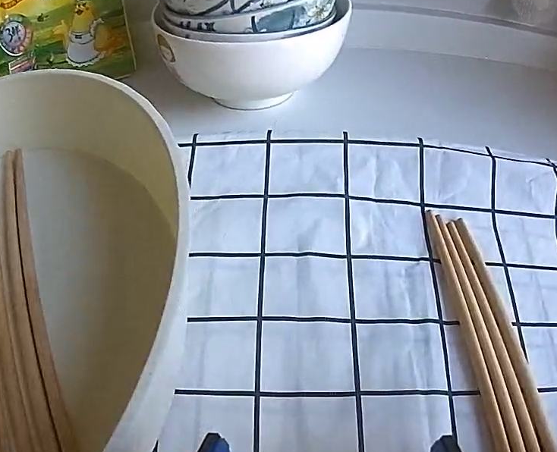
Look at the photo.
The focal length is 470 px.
Q: For this photo, is pixel [210, 92] or the checked cloth @ [331, 274] closer to the camera?
A: checked cloth @ [331, 274]
